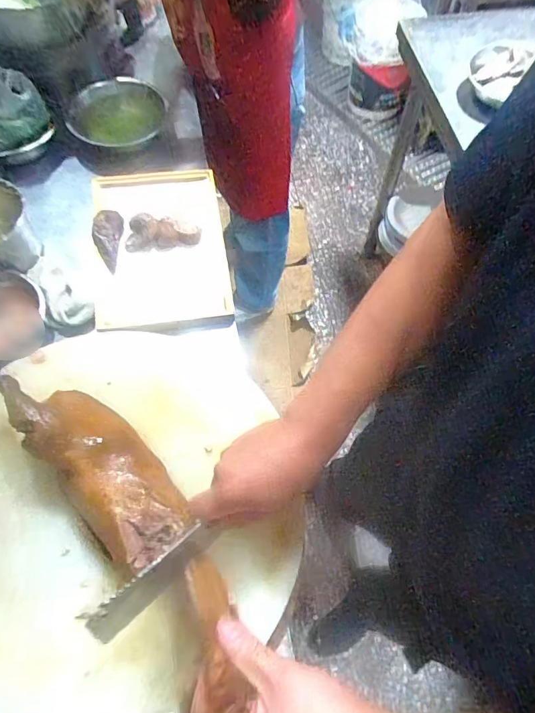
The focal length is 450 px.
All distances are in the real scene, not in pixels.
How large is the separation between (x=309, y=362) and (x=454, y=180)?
3.812ft

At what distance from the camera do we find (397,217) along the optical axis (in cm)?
152.9

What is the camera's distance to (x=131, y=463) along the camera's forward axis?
1.629 feet

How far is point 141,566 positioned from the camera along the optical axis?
44.6cm

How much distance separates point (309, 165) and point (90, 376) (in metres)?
1.612

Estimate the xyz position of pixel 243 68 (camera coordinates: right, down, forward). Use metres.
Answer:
(-0.060, -0.707, 1.179)

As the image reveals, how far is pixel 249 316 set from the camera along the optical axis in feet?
5.078

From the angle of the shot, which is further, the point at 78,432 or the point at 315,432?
the point at 78,432

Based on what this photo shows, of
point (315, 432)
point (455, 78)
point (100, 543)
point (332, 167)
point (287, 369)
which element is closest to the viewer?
point (315, 432)

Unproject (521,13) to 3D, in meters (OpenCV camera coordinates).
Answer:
(0.652, -0.871, 1.224)

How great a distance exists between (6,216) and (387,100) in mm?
1735

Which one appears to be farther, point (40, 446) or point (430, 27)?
point (430, 27)

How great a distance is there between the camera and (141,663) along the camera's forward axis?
432mm

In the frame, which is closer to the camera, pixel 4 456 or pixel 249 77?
pixel 4 456

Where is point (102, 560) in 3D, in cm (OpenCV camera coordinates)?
(-18.0, 22.4, 47.3)

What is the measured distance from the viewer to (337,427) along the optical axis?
0.422 metres

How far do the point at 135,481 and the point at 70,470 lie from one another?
7.4 cm

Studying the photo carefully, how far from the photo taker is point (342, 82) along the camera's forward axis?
2089 millimetres

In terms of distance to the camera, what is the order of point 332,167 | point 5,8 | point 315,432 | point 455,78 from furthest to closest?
point 332,167, point 455,78, point 5,8, point 315,432

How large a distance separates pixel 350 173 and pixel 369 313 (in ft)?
5.575

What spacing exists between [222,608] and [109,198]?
0.749 meters

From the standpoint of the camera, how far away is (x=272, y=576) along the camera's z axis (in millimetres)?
475

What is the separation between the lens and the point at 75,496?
1.595ft
